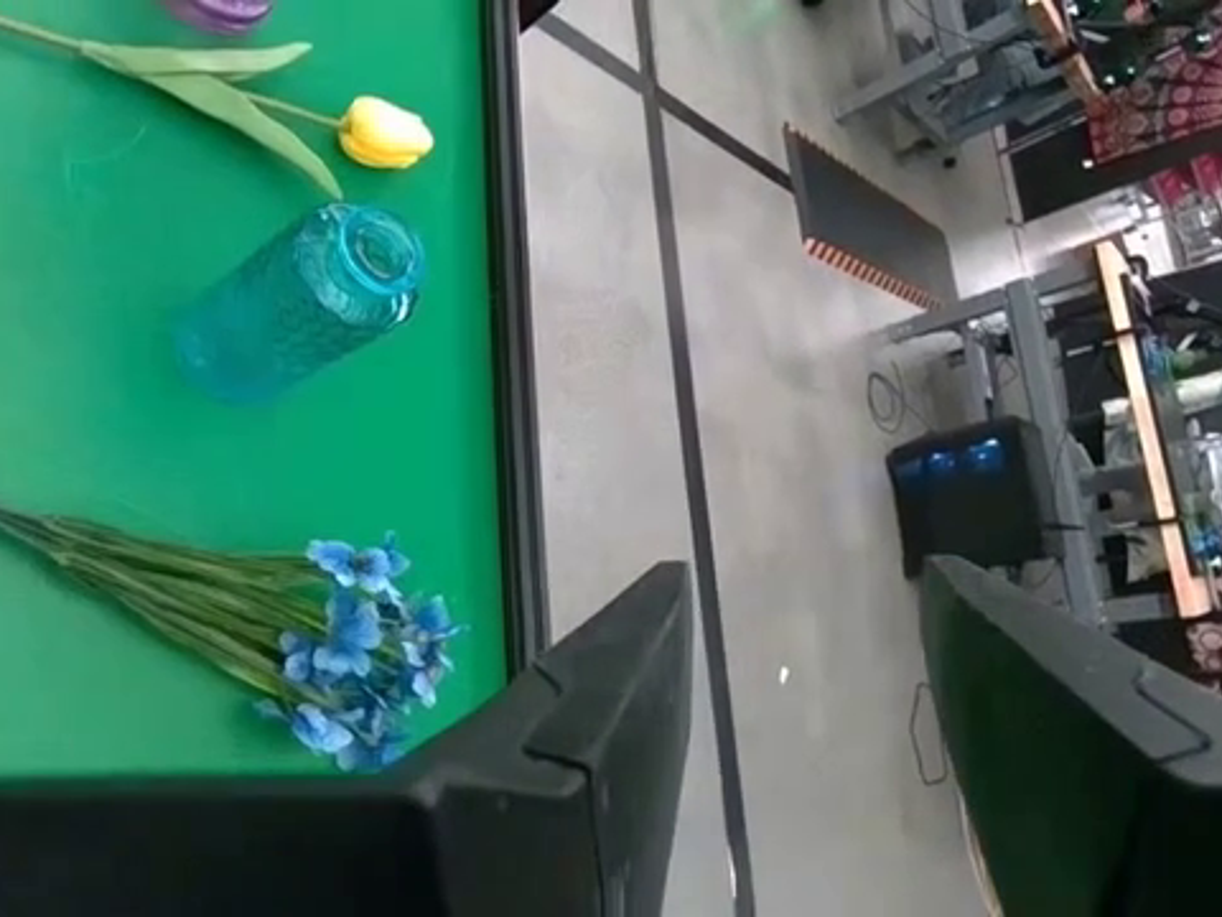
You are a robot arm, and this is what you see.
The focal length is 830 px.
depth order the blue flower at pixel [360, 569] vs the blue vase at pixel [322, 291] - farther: The blue flower.
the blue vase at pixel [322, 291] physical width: 4.9 centimeters.
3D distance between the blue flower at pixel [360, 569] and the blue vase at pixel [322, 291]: 12.2 centimeters.
